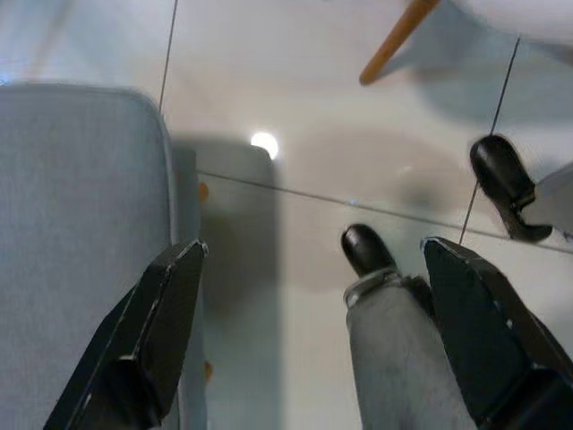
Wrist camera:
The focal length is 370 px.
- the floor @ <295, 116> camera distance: 70.0 centimeters.
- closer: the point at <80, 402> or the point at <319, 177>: The point at <80, 402>.
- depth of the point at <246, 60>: 71.1 centimeters.
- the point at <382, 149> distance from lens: 67.7 centimeters.
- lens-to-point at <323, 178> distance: 69.9 centimeters.
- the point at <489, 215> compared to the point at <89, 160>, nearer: The point at <89, 160>.
